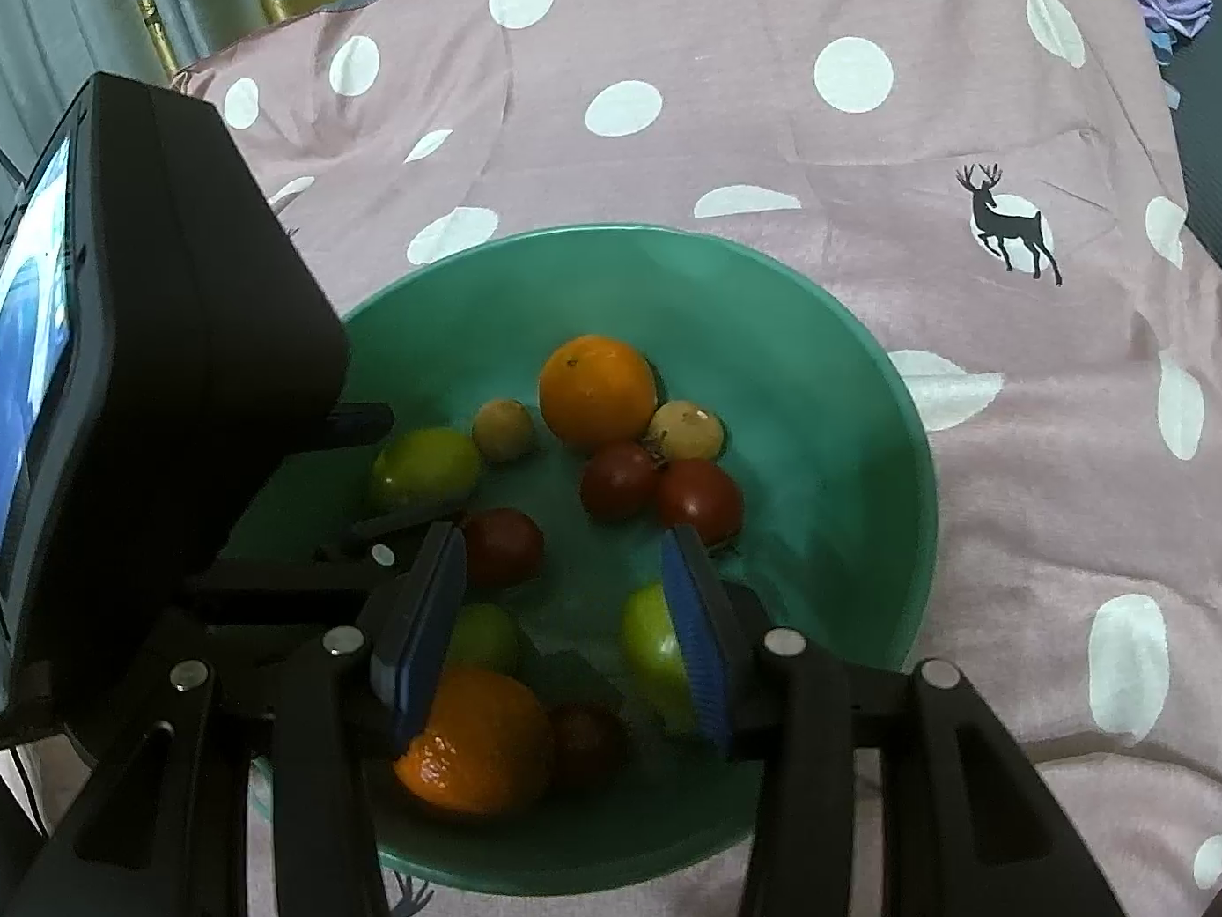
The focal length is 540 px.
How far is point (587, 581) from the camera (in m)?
0.185
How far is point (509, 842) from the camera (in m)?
0.088
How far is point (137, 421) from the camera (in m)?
0.033
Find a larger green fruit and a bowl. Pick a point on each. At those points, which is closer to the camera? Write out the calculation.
Larger green fruit: at (434, 464), depth ≈ 19.2 cm
Bowl: at (826, 440), depth ≈ 15.7 cm
Depths: 15.7 < 19.2
Closer to the camera: bowl
